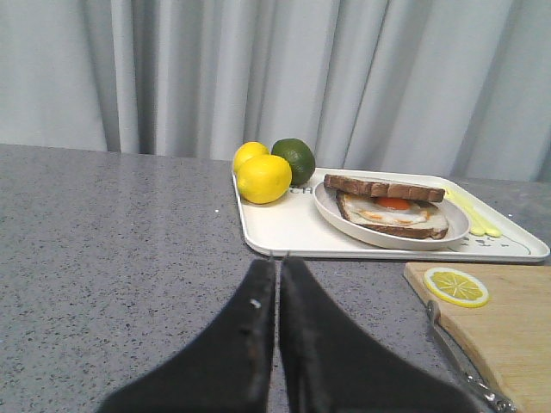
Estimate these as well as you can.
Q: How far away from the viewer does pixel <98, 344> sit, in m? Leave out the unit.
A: 0.308
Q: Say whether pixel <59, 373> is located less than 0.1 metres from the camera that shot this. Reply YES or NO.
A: NO
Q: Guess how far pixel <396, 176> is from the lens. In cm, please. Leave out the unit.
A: 72.4
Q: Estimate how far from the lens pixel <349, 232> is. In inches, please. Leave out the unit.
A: 19.3
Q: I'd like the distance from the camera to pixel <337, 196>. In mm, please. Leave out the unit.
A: 572
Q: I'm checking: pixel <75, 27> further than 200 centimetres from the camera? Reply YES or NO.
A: NO
